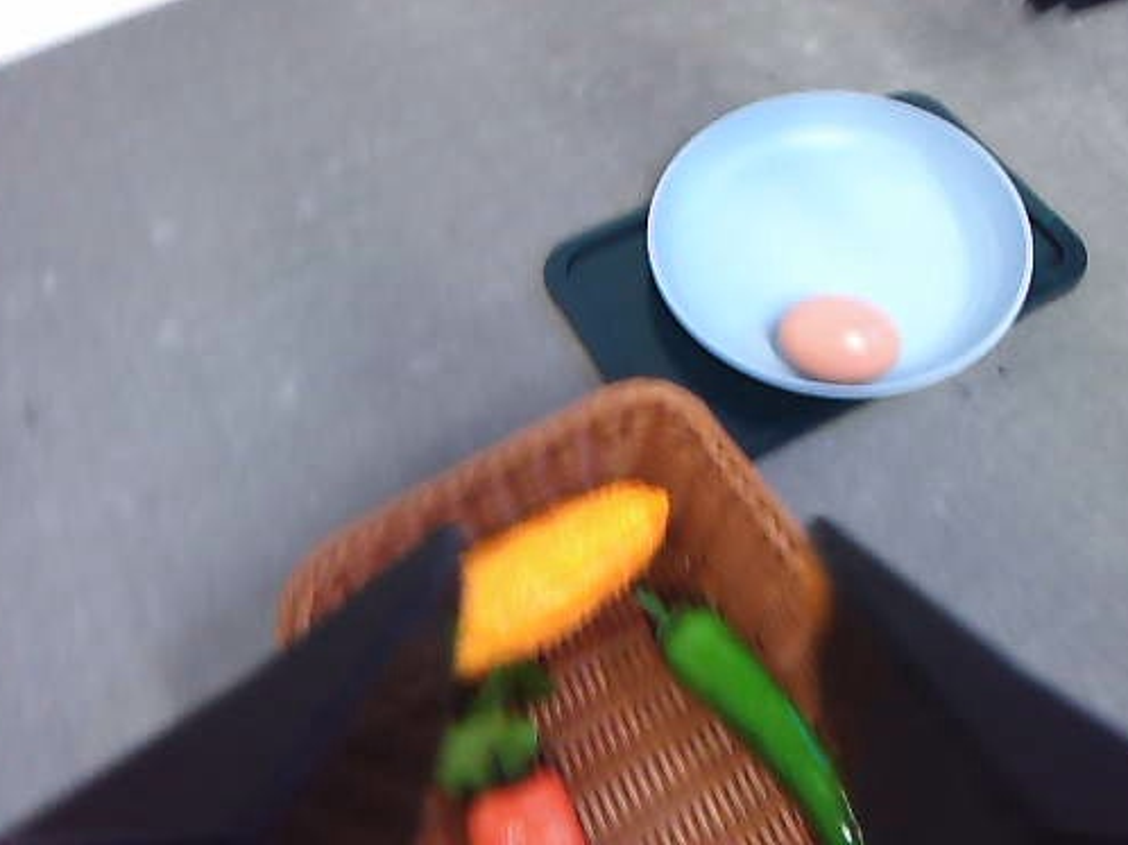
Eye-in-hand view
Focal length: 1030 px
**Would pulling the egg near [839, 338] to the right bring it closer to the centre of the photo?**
no

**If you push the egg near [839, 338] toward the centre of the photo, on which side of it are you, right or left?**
right

